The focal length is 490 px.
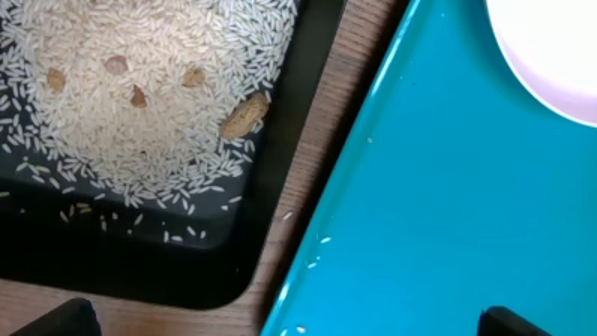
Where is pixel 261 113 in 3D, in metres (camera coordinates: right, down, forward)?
(-0.019, -0.027, 0.244)

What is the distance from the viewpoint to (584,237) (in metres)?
0.309

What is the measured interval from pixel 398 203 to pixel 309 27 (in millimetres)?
113

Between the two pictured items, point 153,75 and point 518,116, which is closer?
point 153,75

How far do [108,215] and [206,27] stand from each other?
0.110m

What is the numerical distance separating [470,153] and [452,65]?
0.053 m

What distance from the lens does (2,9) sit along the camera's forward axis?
0.676 ft

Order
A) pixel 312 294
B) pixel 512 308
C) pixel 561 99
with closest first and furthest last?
pixel 561 99
pixel 312 294
pixel 512 308

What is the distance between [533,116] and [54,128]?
0.818 ft

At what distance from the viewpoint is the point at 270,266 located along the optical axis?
285mm

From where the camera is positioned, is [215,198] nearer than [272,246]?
Yes

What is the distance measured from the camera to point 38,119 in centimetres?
22.7

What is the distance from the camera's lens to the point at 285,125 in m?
0.228

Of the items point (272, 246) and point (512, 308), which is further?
point (512, 308)

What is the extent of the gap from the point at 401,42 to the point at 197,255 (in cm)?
15.4

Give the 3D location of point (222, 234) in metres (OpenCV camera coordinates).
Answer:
(-0.042, 0.036, 0.267)

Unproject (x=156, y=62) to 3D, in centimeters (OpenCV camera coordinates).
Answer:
(-6.5, -4.9, 22.1)

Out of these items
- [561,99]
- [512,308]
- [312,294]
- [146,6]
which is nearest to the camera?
[146,6]

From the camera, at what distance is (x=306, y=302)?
294 mm

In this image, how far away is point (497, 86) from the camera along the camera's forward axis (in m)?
0.259

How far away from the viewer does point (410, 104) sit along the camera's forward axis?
25.6cm

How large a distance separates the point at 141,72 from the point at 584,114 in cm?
22.9

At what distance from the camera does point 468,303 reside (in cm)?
31.5
